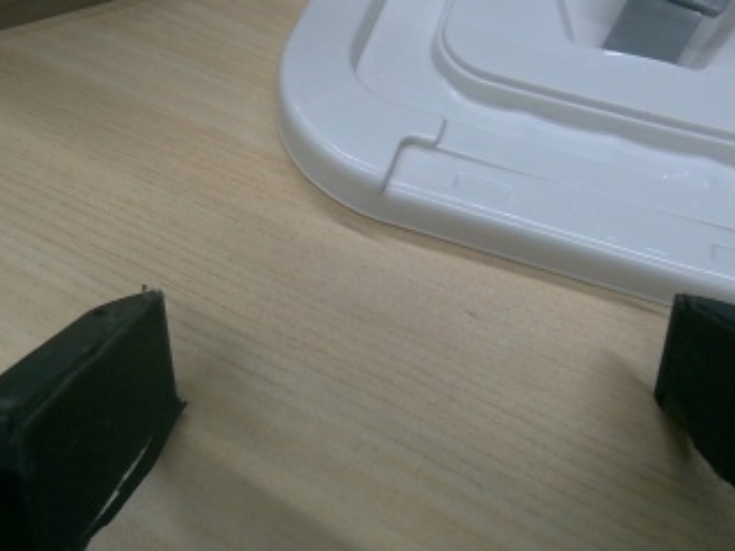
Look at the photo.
How much is the distance from the spot at pixel (3, 340) to the white lid at (593, 148)? In millimeters, please. Reply in plain English.
=> Straight line: 136 millimetres.
Estimate the true distance between the spot at pixel (49, 196) and the spot at pixel (421, 132). In millimeters, please. Reply in plain English.
=> The distance is about 89 millimetres.
camera to the spot at pixel (304, 189) distance pls
In millimeters, please. Reply in plain English.
=> Approximately 119 millimetres.
